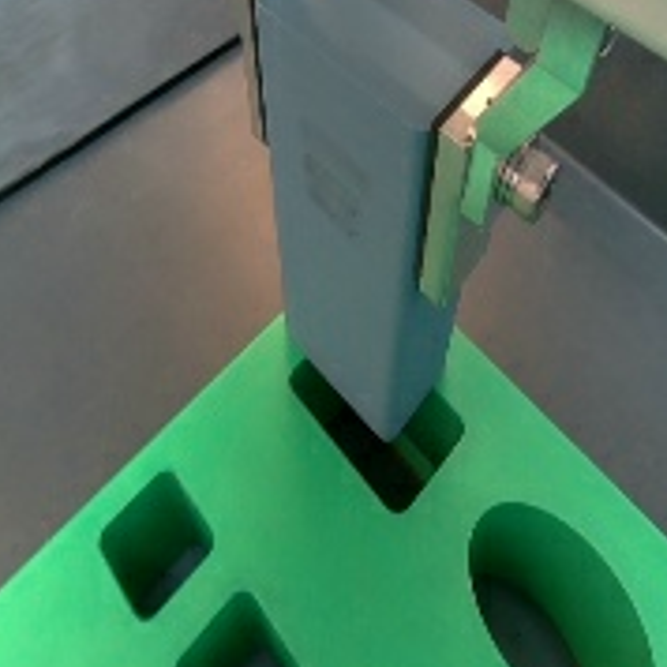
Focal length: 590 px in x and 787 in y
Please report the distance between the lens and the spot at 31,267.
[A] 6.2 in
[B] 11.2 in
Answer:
B
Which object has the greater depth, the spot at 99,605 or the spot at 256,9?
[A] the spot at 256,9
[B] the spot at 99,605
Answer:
B
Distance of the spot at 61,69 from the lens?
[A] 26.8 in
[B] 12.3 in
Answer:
B
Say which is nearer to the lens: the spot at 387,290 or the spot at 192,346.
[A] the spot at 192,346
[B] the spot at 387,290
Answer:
B
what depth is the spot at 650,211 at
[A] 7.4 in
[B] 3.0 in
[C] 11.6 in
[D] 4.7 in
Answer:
C
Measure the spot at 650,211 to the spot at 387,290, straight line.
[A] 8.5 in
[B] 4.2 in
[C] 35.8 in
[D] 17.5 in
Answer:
A
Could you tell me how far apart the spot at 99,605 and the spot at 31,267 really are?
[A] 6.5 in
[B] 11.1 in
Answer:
A
